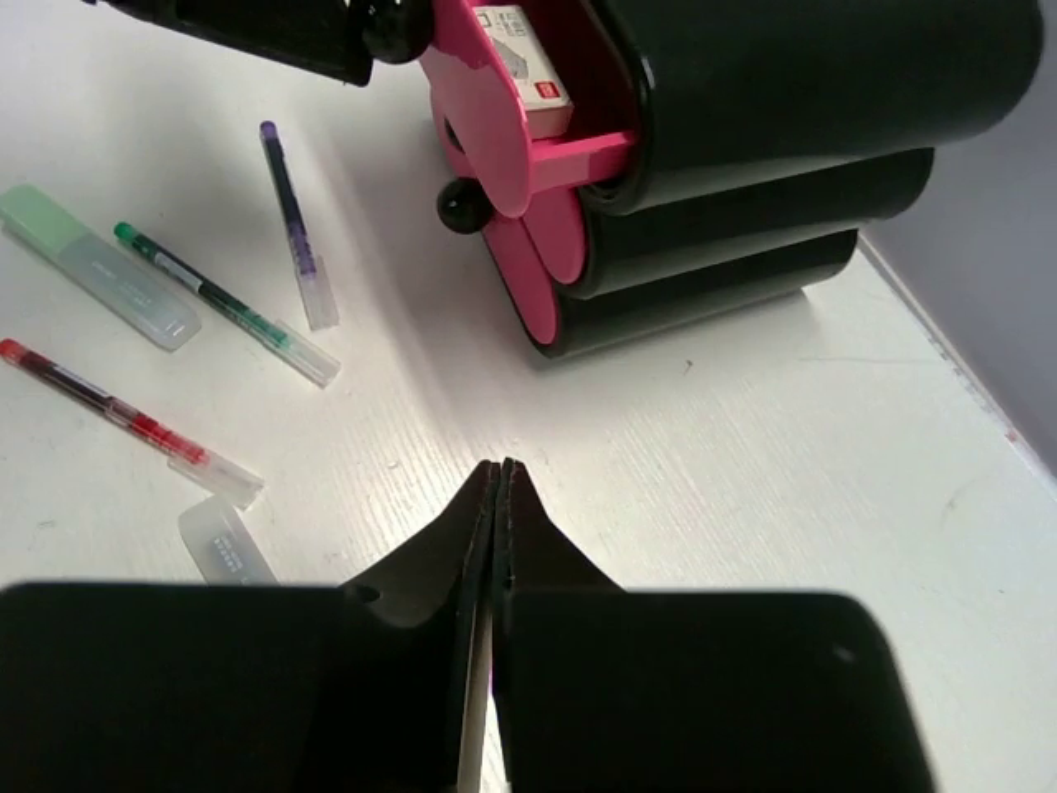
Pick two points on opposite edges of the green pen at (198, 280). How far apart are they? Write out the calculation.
Real span ≈ 14.3 cm
Opposite edges: (119, 224), (333, 377)
Span in pixels = √((333 - 119)² + (377 - 224)²) = 263 px
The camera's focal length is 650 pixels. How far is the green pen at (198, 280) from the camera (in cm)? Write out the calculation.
Depth = focal length · real span / span in pixels = 650 · 14.3 / 263 = 35.3 cm
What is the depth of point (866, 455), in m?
0.374
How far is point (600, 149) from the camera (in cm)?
21.4
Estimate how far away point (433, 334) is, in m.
0.354
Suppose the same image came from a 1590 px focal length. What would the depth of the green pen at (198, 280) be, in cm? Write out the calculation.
Depth = focal length · real span / span in pixels = 1590 · 14.3 / 263 = 86.5 cm
